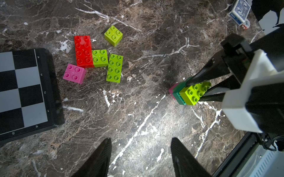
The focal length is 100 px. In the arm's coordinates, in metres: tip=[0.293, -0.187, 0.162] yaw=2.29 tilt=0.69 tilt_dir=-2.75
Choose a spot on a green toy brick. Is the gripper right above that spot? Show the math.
Green toy brick: at (192, 93)
Spot straight below the gripper: (123, 120)
Gap right in the picture: about 0.122 m
Gap up in the picture: about 0.053 m
Picture right, in the arm's axes = (cos(yaw), sin(yaw)) = (cos(2.29), sin(2.29)) = (-0.659, 0.752)
Picture up, in the arm's axes = (-sin(yaw), cos(yaw)) = (-0.752, -0.659)
Move = gap right * picture right + gap up * picture up = 0.122 * (-0.659, 0.752) + 0.053 * (-0.752, -0.659) = (-0.120, 0.057) m
Target = tip + move = (0.293, -0.187) + (-0.120, 0.057) = (0.173, -0.130) m
Distance to move = sqrt((-0.120)^2 + 0.057^2) = 0.133 m
Lined up (within 0.02 m)? 0.133 >= 0.02, so no
